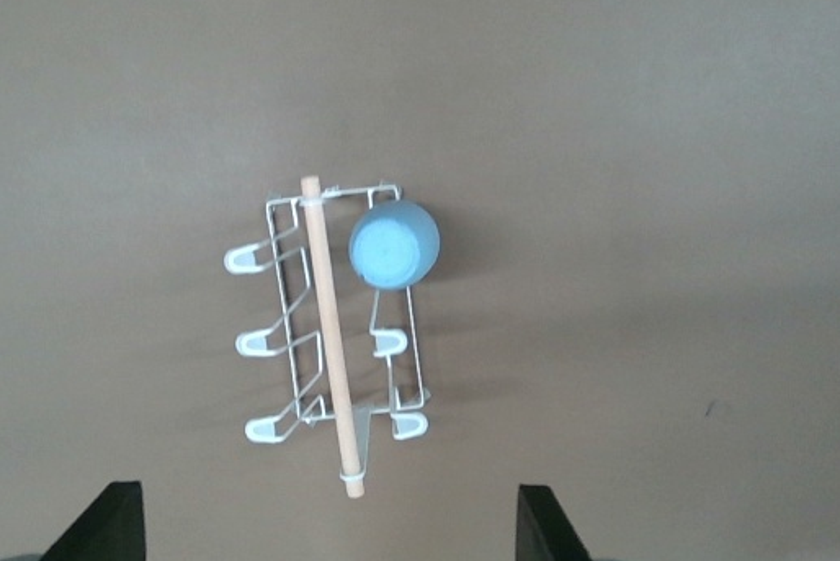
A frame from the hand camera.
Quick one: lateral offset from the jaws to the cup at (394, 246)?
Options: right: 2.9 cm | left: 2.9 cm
right: 2.9 cm

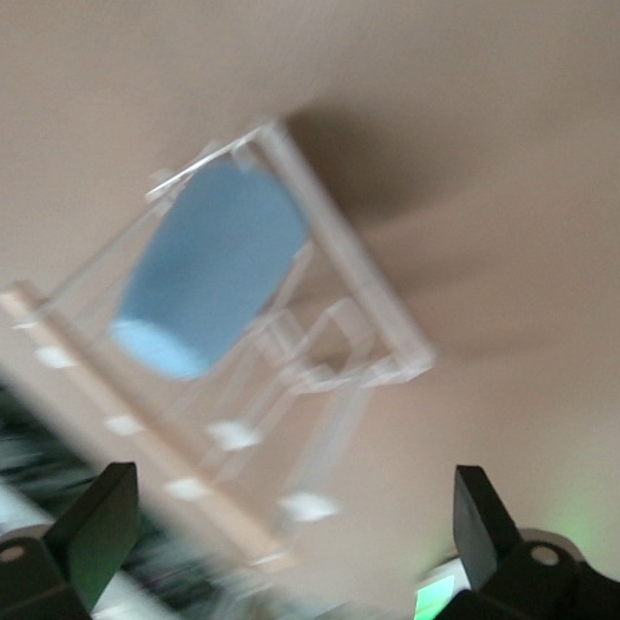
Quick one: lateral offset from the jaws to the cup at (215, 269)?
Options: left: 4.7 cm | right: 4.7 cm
left: 4.7 cm

